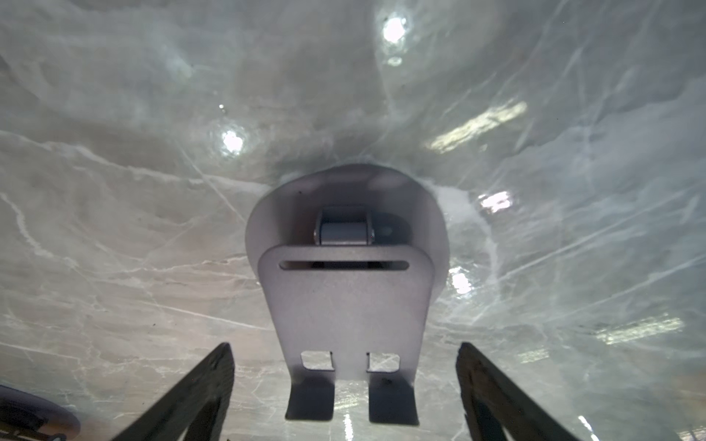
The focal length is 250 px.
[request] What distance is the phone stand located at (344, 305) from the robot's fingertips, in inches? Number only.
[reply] 0.7
